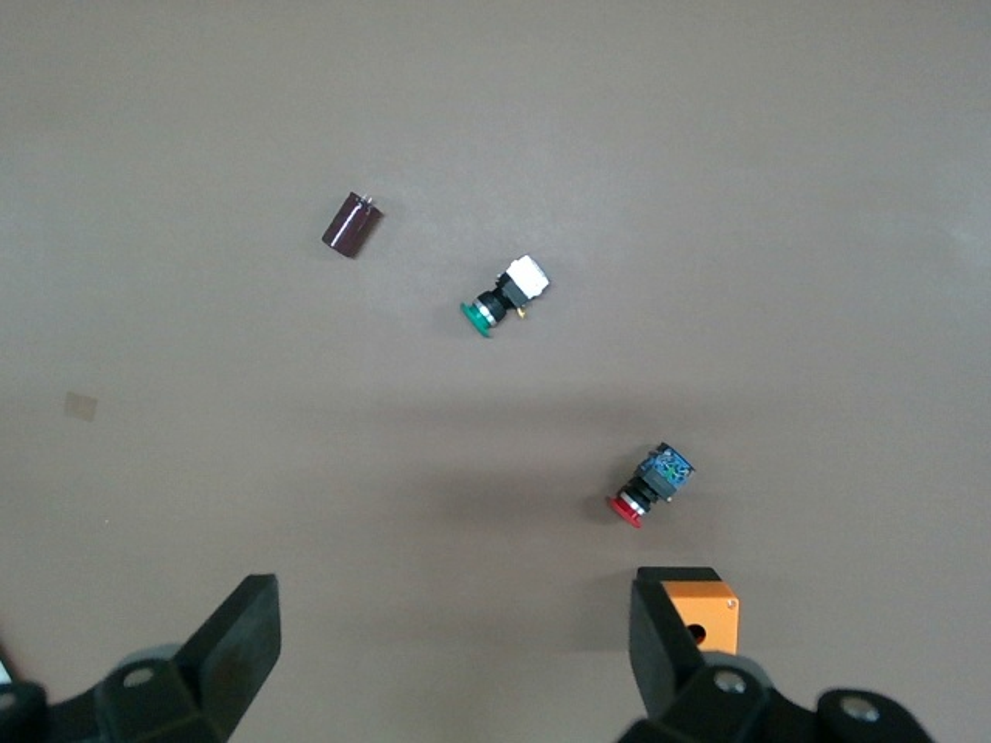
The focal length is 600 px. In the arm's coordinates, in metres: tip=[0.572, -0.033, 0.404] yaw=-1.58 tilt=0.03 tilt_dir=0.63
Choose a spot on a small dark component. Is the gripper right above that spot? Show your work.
Small dark component: pixel (352, 225)
Where the gripper would land: (492, 398)
Offset right in the picture ≈ -0.120 m
Offset up in the picture ≈ 0.159 m
Picture right, in the arm's axes = (cos(yaw), sin(yaw)) = (cos(-1.58), sin(-1.58)) = (-0.009, -1.000)
Picture up, in the arm's axes = (-sin(yaw), cos(yaw)) = (1.000, -0.009)
Move = offset right × picture right + offset up × picture up = -0.120 × (-0.009, -1.000) + 0.159 × (1.000, -0.009) = (0.160, 0.119) m
New position = tip + move = (0.572, -0.033) + (0.160, 0.119) = (0.732, 0.086) m
Distance to move = √(0.160² + 0.119²) = 0.199 m
Lined up (within 0.02 m)? 0.199 ≥ 0.02, so no
